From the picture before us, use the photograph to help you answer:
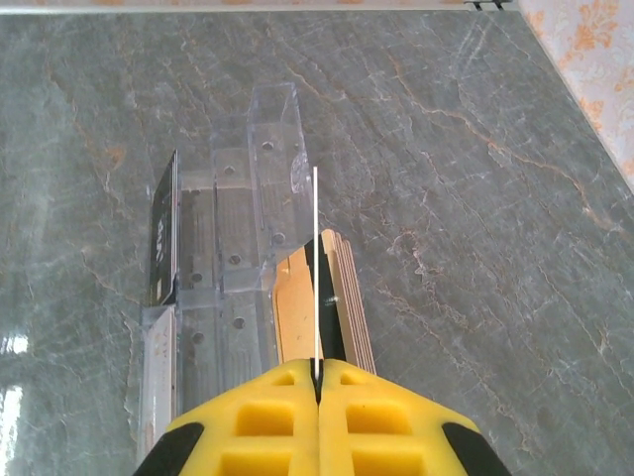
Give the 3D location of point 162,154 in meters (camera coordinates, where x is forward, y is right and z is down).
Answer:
(0.302, -0.124, -0.063)

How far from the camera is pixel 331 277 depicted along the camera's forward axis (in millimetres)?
151

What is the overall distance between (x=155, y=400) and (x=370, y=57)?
0.347m

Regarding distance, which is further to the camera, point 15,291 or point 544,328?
point 544,328

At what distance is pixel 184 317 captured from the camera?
0.248 m

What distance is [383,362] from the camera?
9.84 inches

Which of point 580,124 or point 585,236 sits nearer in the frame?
point 585,236

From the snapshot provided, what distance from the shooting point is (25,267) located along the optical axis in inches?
9.86

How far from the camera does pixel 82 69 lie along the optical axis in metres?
0.332

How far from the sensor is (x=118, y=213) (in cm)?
27.5

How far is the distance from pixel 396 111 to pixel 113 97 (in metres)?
0.245

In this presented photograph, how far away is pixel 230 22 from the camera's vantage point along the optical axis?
38.1 centimetres

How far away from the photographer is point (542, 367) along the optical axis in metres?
0.261

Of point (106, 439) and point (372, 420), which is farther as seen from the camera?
point (106, 439)

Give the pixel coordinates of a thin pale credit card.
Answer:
(315, 258)

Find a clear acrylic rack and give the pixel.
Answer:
(248,198)

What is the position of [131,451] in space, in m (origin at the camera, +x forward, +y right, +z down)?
(0.212, -0.105, 0.120)

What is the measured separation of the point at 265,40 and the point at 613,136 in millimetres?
351

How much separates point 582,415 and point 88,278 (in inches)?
13.18
